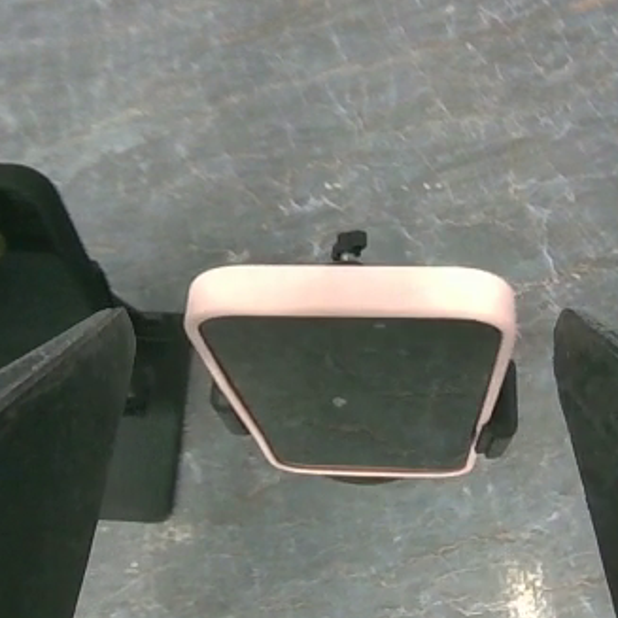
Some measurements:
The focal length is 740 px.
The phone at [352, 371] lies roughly 4 cm from the fingertips.
